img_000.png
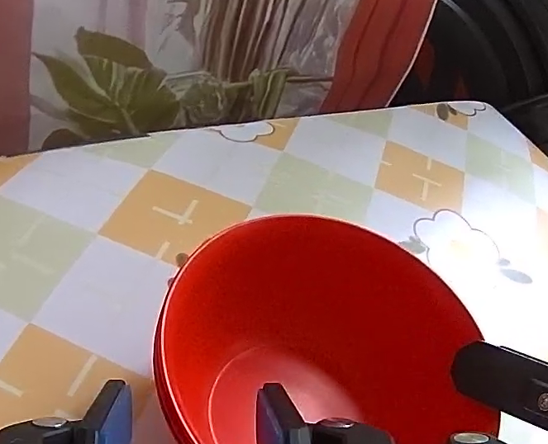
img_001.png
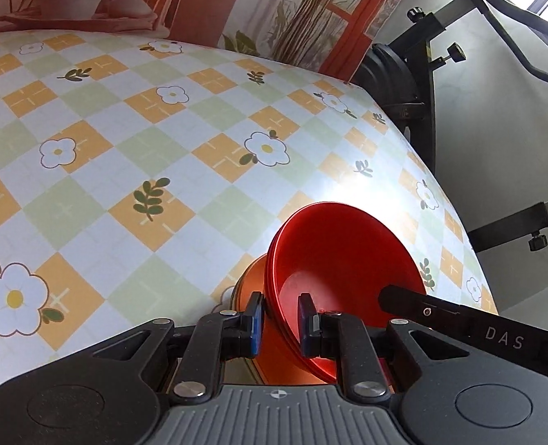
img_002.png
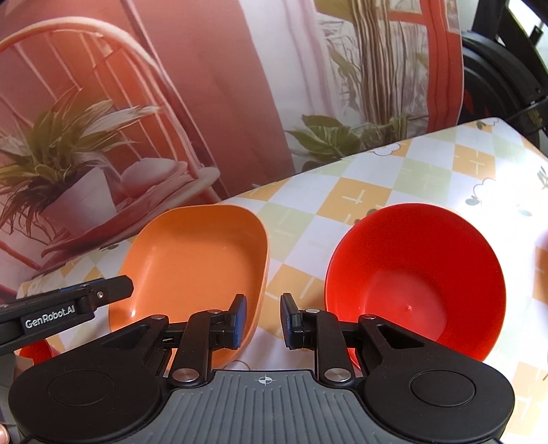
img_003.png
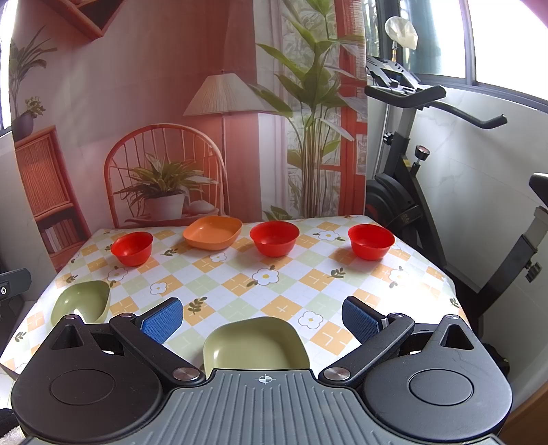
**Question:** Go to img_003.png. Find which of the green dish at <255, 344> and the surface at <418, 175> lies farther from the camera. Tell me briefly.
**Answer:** The surface at <418, 175> is deeper.

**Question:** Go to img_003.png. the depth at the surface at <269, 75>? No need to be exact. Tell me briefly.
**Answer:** It's 0.67 m away.

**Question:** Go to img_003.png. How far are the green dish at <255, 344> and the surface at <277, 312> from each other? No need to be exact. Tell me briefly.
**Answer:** They're about 0.09 m apart.

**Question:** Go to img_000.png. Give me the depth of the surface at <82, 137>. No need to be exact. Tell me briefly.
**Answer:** It's roughly 0.45 m from the lens.

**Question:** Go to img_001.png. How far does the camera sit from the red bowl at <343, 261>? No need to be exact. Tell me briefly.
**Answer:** It's about 0.21 m away.

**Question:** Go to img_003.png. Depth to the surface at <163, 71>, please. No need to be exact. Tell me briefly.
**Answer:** 0.59 m.

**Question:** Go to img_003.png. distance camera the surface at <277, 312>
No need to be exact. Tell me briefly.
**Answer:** The camera is 0.46 m from the surface at <277, 312>.

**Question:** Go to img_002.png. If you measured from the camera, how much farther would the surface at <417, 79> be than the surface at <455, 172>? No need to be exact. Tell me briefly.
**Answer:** Looks like 0.12 m.

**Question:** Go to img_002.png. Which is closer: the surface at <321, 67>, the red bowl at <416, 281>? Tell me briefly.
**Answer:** The red bowl at <416, 281>, it seems.

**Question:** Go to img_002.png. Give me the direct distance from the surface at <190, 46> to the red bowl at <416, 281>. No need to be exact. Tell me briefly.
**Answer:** Approximately 0.33 m.

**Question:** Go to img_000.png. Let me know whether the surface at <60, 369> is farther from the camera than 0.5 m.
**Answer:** No

